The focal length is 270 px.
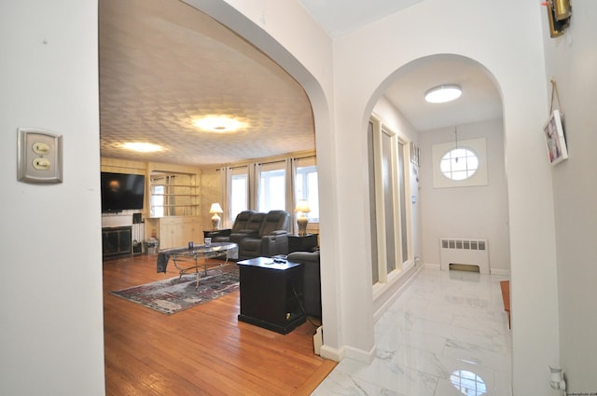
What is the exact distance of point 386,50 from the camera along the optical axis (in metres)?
1.91

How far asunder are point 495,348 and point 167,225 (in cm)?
733

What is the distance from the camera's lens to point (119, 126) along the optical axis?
3994 mm

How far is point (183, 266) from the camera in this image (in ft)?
17.8

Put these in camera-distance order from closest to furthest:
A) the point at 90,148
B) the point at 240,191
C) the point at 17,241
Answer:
the point at 17,241 < the point at 90,148 < the point at 240,191

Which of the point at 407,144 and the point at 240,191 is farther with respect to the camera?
the point at 240,191

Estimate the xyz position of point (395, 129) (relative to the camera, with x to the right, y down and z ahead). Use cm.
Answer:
(131, -94, 362)

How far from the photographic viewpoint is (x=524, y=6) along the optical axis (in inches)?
56.3

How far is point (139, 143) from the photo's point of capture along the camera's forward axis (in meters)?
5.08

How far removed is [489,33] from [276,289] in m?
2.45

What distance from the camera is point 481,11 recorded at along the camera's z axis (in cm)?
155

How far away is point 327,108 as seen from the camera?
6.75 feet

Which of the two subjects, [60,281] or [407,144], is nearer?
[60,281]

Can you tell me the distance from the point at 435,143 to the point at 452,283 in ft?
7.97

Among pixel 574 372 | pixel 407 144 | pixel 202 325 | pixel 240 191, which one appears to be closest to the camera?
pixel 574 372

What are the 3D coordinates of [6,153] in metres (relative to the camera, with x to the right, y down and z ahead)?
(-0.66, -0.10, 0.60)

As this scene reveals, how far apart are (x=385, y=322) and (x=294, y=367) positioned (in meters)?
1.19

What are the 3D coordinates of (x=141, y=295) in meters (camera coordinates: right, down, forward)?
(-2.15, 1.34, 3.65)

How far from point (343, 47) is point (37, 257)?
7.30 ft

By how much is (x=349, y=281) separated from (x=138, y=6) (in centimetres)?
234

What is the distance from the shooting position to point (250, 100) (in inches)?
126

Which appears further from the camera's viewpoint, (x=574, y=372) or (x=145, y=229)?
(x=145, y=229)

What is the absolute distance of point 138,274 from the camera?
4.88 metres
